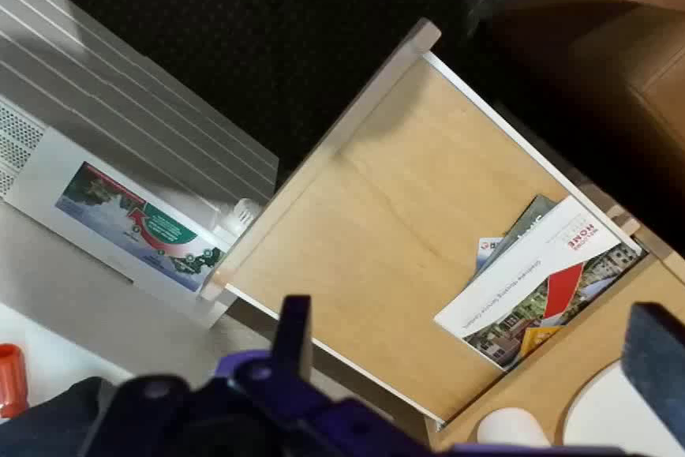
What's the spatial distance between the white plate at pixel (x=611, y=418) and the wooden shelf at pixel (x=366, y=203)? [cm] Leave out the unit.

43.9

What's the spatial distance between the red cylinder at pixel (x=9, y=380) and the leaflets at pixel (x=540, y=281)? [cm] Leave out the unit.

59.7

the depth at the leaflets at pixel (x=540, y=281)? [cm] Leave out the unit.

71.1

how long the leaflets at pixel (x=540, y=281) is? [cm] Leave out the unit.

22.1

